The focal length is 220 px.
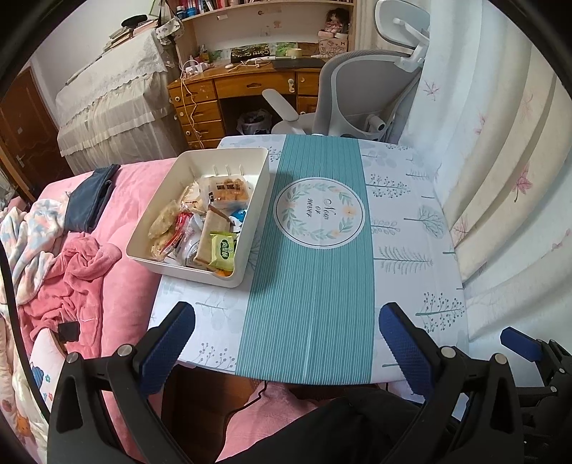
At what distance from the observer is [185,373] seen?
870 millimetres

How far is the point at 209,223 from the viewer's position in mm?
391

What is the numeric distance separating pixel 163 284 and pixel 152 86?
1.412 meters

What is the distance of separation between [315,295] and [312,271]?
0.157 ft

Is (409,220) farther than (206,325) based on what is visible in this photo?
Yes

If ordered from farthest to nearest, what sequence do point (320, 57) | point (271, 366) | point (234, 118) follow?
1. point (234, 118)
2. point (320, 57)
3. point (271, 366)

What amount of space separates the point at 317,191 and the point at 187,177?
1.137 feet

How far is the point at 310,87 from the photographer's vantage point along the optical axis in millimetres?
1018

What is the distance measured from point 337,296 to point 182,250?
0.292m

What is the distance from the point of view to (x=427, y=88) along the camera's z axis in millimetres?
397

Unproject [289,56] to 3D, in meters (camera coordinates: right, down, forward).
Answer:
(0.028, -1.122, 0.981)

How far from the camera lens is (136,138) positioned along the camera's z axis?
1236 mm

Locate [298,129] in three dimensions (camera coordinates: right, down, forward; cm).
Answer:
(5.0, -41.0, 72.3)

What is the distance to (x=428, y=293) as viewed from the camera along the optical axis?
1.204ft

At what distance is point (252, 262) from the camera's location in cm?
42.3

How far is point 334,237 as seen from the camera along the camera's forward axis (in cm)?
44.4

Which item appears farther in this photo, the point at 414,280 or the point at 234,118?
the point at 234,118

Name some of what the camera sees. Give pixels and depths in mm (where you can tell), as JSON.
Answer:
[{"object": "crumpled pink blanket", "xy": [72, 271]}, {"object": "small table", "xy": [404, 228], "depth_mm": 447}, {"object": "bed", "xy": [118, 285], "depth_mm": 540}, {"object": "grey office chair", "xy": [361, 93], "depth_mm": 587}, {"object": "wooden desk", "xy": [250, 85], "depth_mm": 1036}]
